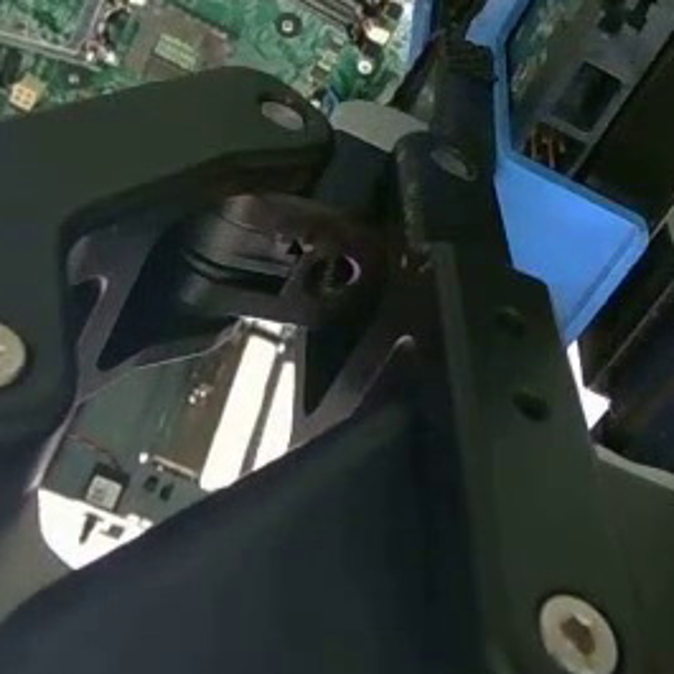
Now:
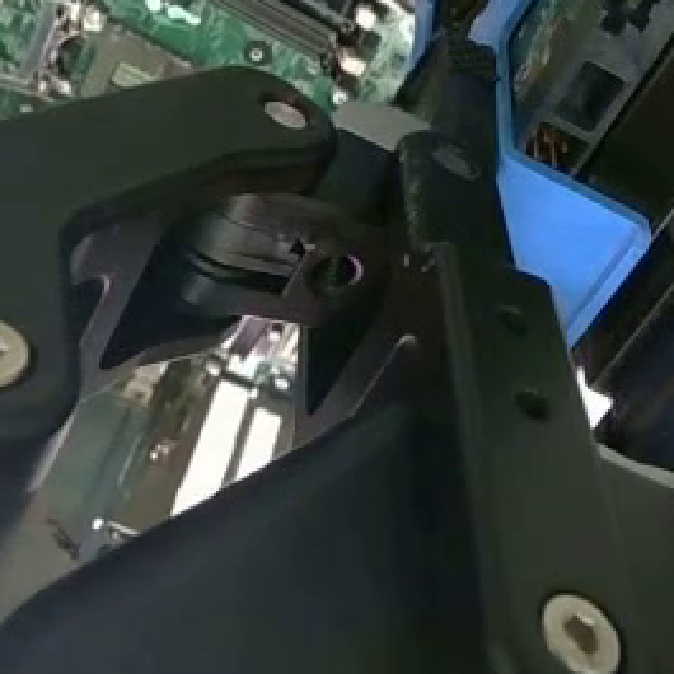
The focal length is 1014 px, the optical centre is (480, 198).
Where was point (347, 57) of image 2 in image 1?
[372, 26]
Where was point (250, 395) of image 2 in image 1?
[278, 350]
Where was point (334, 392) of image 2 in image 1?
on the gripper
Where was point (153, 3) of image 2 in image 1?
out of view
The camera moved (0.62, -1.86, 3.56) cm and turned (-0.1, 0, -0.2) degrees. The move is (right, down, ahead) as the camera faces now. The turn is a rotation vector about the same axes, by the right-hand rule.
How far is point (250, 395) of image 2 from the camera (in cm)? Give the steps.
In image 1: (278, 350)
Lens distortion: small
Without the rotation = (278, 350) rotated by (0.1, 0, 0.2) degrees = (278, 347)
Disparity in y = 347 - 395 = -48 px
Pixels from centre = 347 - 198 = 149 px
Depth = (focal length * move down - pixels from centre * move ahead) / disparity = (1014 * (-1.86) - 149 * 3.56) / (-48) = (-1886.04 - 530.44) / (-48) = -2416.48 / (-48) = 50.3 cm
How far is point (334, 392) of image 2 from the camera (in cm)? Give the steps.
In image 1: it moves with the camera, so can't triangulate
Depth ~ 10.3 cm
